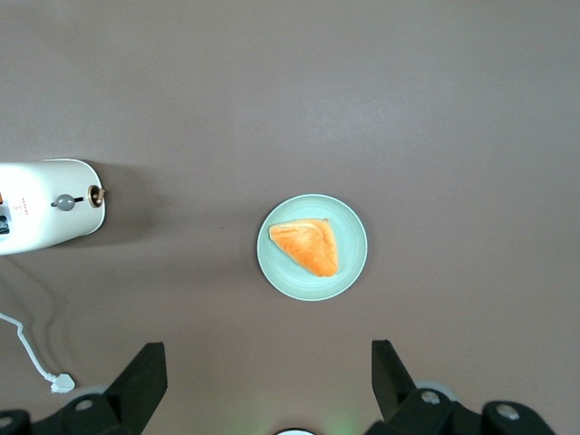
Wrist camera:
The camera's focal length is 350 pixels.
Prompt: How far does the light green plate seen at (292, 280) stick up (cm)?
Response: I'd say 1.7 cm.

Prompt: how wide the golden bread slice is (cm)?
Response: Roughly 9.4 cm.

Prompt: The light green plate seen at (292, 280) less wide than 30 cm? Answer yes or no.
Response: yes

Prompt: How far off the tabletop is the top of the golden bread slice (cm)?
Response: It reaches 3.9 cm.

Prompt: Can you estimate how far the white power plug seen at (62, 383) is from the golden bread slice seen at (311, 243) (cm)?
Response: That's roughly 56.2 cm.

